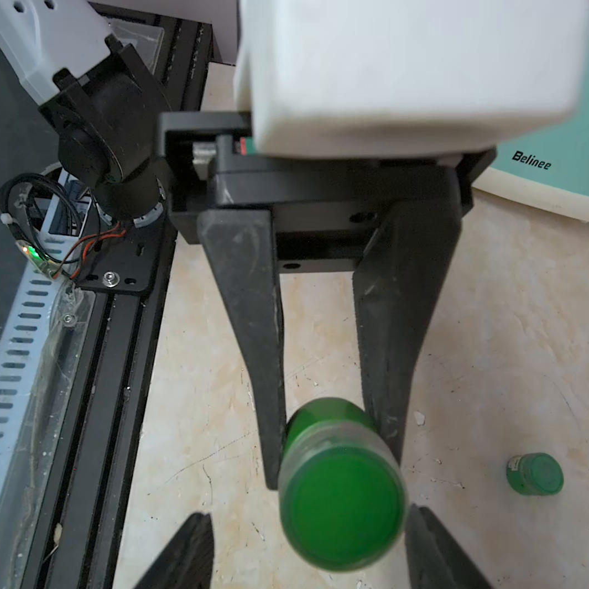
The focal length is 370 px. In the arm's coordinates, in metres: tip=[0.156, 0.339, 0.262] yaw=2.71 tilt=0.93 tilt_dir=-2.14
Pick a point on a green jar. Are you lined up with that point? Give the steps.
Green jar: pixel (343, 496)
Spot straight below the gripper: (308, 532)
Offset right in the image ≈ 0.007 m
Offset up in the image ≈ 0.007 m
Image right, in the arm's axes = (cos(yaw), sin(yaw)) = (cos(2.71), sin(2.71)) = (-0.908, 0.418)
Image up, in the arm's axes = (-sin(yaw), cos(yaw)) = (-0.418, -0.908)
Move = offset right · image right + offset up · image up = 0.007 · (-0.908, 0.418) + 0.007 · (-0.418, -0.908) = (-0.009, -0.003) m
Goal = tip + move = (0.156, 0.339) + (-0.009, -0.003) = (0.147, 0.336) m
Length of the move = √((-0.009)² + (-0.003)²) = 0.009 m
Lined up (within 0.02 m)? 0.009 < 0.02, so yes
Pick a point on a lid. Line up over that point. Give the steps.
Lid: pixel (542, 471)
Spot straight below the gripper: (308, 532)
Offset right in the image ≈ 0.250 m
Offset up in the image ≈ 0.038 m
Image right, in the arm's axes = (cos(yaw), sin(yaw)) = (cos(2.71), sin(2.71)) = (-0.908, 0.418)
Image up, in the arm's axes = (-sin(yaw), cos(yaw)) = (-0.418, -0.908)
Move = offset right · image right + offset up · image up = 0.250 · (-0.908, 0.418) + 0.038 · (-0.418, -0.908) = (-0.243, 0.070) m
Goal = tip + move = (0.156, 0.339) + (-0.243, 0.070) = (-0.087, 0.409) m
Length of the move = √((-0.243)² + 0.070²) = 0.253 m
Already lined up (within 0.02 m)? 0.253 ≥ 0.02, so no
